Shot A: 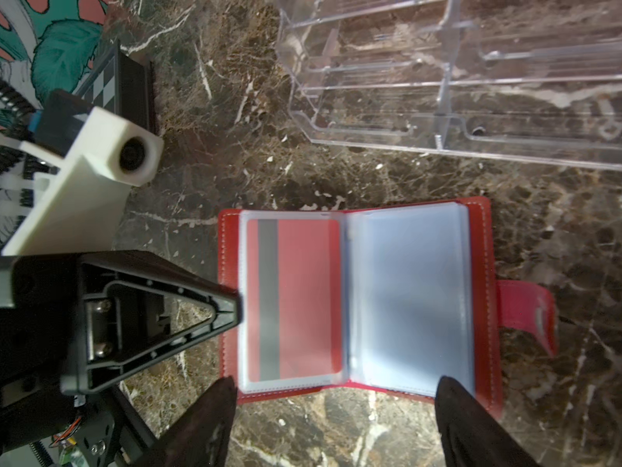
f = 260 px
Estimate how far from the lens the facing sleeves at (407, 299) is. 0.14 m
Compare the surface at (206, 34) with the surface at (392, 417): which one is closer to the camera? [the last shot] The surface at (392, 417)
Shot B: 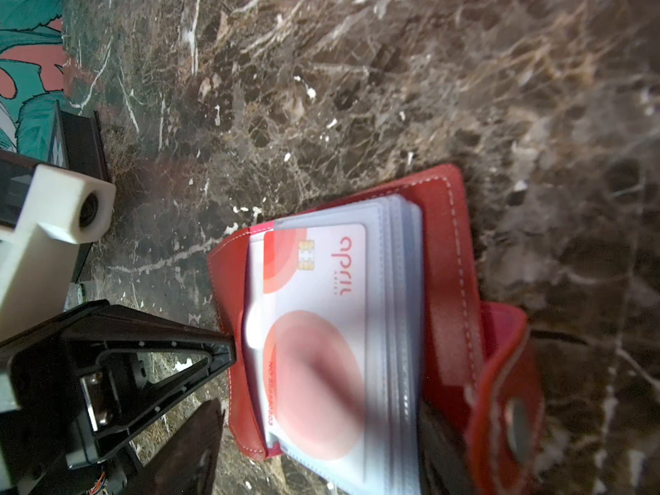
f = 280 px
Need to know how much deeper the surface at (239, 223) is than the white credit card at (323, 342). 0.07 m
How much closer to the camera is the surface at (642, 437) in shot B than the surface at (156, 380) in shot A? 0.21 m
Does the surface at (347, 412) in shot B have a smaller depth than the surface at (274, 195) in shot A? Yes
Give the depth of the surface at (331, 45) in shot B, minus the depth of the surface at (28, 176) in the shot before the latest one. -0.03 m
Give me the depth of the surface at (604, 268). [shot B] 0.07 m
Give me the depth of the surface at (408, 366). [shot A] 0.14 m
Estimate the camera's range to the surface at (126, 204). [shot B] 0.29 m
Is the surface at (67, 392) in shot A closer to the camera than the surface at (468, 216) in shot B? No
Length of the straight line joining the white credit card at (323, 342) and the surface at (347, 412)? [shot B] 0.02 m
